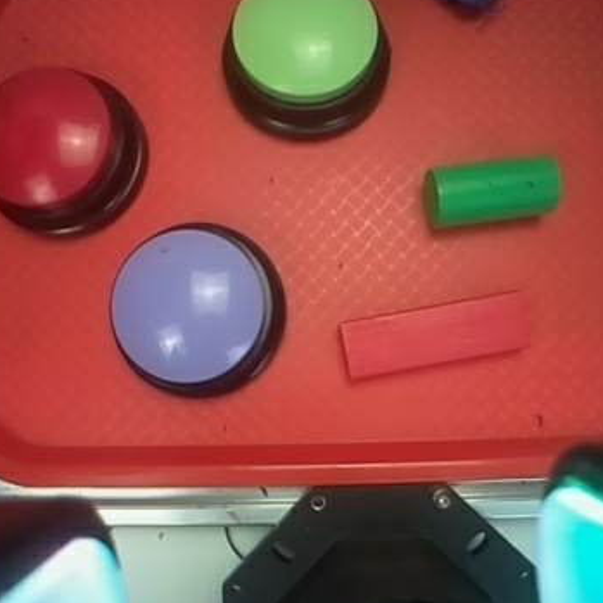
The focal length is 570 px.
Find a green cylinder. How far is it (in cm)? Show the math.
Position in the image: (493, 190)
Edges: (426, 200), (563, 183)
Span in pixels = √((563 - 426)² + (200 - 183)²) = 138 px
Physical span ≈ 6.5 cm
Depth = focal length · physical span / span in pixels = 570 · 6.5 / 138 = 26.8 cm
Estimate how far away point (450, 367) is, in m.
0.29
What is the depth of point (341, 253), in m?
0.29
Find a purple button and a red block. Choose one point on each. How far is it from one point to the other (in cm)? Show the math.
Purple button: pixel (192, 308), depth ≈ 25.2 cm
Red block: pixel (434, 334), depth ≈ 27.7 cm
Gap in the image plane ≈ 11.2 cm
Depth gap = 27.7 - 25.2 = 2.5 cm
Straight-line distance = √(gap in the image plane² + depth gap²) = √(11.2² + 2.5²) = 11.5 cm
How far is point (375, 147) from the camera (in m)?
0.29
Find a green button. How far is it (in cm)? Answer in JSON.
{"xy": [306, 40], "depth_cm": 26.3}
